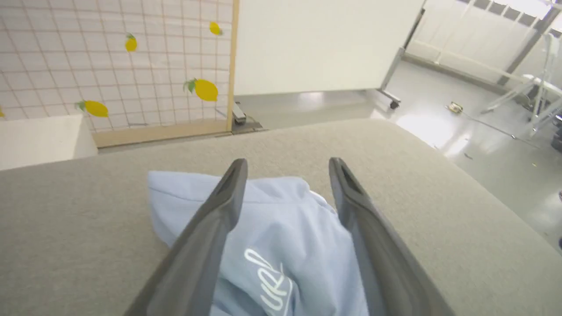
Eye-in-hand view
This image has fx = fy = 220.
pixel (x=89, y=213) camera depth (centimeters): 21.2
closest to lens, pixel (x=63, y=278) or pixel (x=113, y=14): pixel (x=63, y=278)
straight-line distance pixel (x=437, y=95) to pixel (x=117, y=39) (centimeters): 245.0
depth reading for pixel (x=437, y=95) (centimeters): 202.4
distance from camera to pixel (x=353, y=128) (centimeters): 48.0
